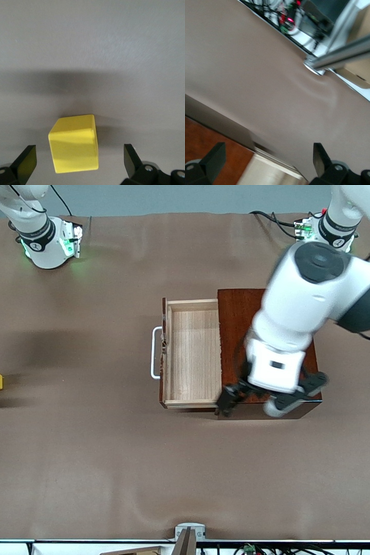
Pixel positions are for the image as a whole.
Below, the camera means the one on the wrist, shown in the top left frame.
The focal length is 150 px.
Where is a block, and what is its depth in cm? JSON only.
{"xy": [75, 148], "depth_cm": 15.6}
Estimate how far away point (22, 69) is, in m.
0.190
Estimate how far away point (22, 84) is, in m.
0.193
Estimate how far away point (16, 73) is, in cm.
19.1
